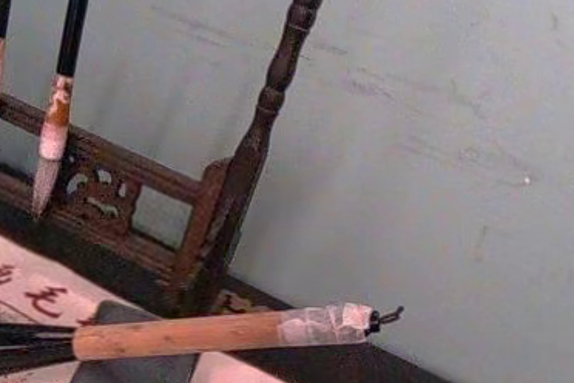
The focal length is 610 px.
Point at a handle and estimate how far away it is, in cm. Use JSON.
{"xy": [330, 325], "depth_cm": 21.7}
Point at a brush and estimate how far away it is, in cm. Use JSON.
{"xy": [56, 116], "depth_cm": 30.3}
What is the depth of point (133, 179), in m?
0.321
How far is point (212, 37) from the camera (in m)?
0.406
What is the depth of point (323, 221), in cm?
43.2
